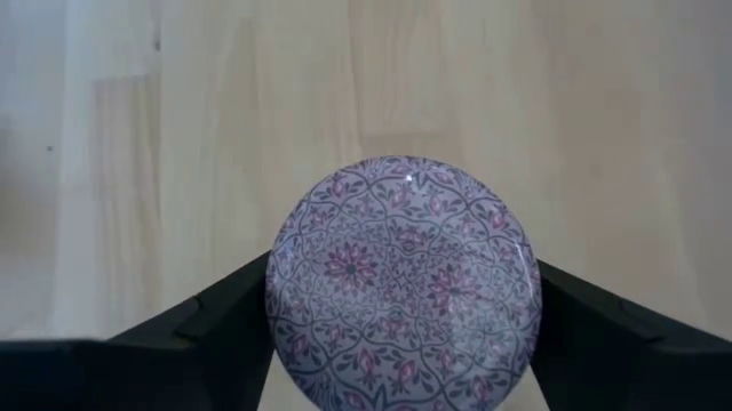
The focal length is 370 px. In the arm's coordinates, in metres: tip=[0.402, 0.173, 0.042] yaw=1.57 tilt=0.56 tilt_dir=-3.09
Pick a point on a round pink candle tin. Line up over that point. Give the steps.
Round pink candle tin: pixel (403, 280)
Going straight down, the gripper lands at: (400, 265)
Gap right in the image ~ -0.001 m
Gap up in the image ~ -0.004 m
Image right, in the arm's axes = (cos(yaw), sin(yaw)) = (cos(1.57), sin(1.57)) = (0.001, 1.000)
Image up, in the arm's axes = (-sin(yaw), cos(yaw)) = (-1.000, 0.001)
Move = gap right * image right + gap up * image up = -0.001 * (0.001, 1.000) + (-0.004) * (-1.000, 0.001) = (0.004, -0.001) m
New position = tip + move = (0.402, 0.173) + (0.004, -0.001) = (0.406, 0.172) m
Length of the move = sqrt(0.004**2 + (-0.001)**2) = 0.004 m
Already lined up (within 0.02 m)? 0.004 < 0.02, so yes
